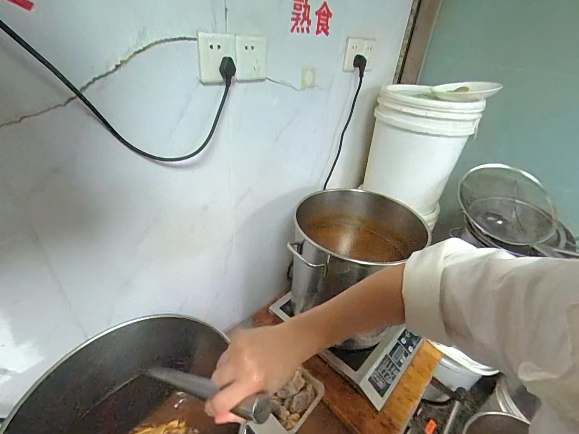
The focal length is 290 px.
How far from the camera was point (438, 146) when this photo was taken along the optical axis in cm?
103.9

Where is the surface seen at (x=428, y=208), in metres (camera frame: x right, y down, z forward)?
(0.515, -0.032, 1.054)

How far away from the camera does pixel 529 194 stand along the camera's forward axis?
956mm

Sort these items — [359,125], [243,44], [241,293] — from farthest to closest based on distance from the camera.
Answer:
[359,125], [241,293], [243,44]

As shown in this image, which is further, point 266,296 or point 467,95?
point 266,296

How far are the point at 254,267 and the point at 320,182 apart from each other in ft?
1.565

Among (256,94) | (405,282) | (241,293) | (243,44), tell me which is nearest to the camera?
(405,282)

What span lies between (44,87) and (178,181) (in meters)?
0.261

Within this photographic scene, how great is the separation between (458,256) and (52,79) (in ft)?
1.976

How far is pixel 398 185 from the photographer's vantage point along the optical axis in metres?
1.161

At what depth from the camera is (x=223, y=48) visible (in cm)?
56.4

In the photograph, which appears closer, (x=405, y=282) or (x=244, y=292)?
(x=405, y=282)

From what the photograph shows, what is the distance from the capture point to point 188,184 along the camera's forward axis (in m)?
0.642

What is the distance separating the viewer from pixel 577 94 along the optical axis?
0.884 m

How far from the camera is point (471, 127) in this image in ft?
2.980

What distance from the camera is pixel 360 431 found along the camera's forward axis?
2.530 ft

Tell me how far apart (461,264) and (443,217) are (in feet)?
2.689

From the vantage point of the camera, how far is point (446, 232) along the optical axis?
1083mm

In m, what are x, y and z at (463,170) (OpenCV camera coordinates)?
(0.591, -0.156, 0.967)

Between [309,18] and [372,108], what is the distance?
1.554ft

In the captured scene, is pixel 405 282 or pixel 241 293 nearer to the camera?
pixel 405 282

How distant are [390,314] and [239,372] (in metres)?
0.196

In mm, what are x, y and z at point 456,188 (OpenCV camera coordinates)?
(583, -100, 1000)
